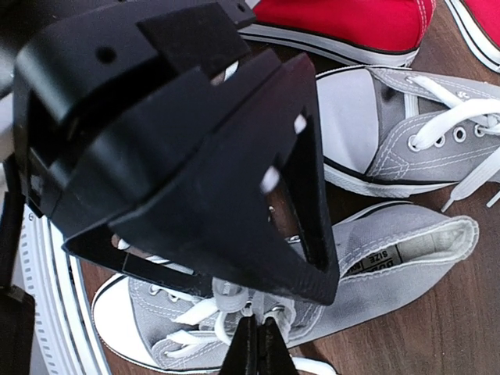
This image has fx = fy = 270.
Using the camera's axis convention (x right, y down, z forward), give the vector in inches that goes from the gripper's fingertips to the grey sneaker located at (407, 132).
(3.2, -3.3, 1.4)
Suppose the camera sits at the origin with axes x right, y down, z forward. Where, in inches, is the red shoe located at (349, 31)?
(2.6, -4.2, 6.1)
